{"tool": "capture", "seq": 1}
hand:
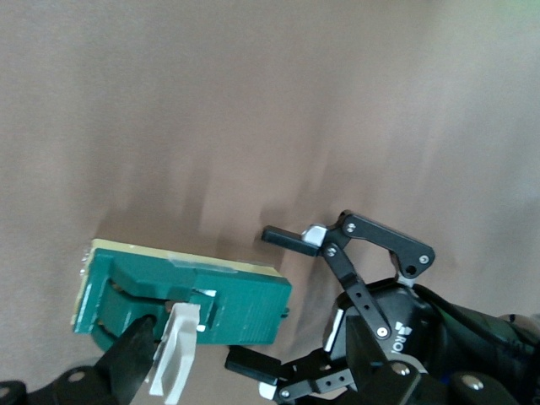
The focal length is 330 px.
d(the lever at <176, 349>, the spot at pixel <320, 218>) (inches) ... 5.6
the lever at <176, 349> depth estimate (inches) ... 5.4
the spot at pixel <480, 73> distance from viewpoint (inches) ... 11.5
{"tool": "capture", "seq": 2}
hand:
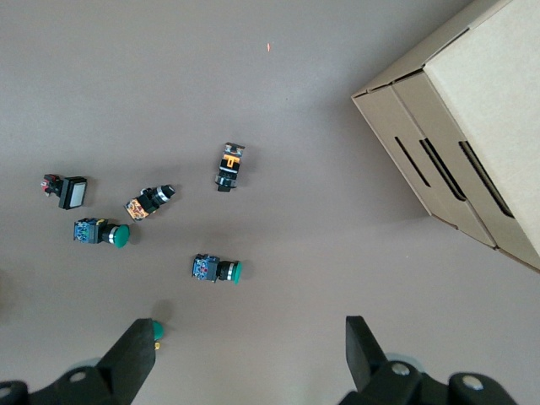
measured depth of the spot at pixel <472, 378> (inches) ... 3.7
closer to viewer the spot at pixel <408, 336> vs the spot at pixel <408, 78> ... spot at pixel <408, 78>
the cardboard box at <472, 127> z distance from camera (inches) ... 10.7
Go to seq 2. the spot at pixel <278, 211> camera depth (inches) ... 21.5
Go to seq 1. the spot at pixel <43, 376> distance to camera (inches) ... 7.2
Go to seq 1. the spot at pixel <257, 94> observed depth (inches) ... 8.0
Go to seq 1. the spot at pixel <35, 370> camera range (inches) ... 7.1
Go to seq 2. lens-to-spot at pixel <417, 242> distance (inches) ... 22.0
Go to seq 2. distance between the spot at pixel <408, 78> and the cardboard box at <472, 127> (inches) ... 2.8
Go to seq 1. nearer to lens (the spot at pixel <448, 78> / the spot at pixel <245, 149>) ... spot at pixel <245, 149>
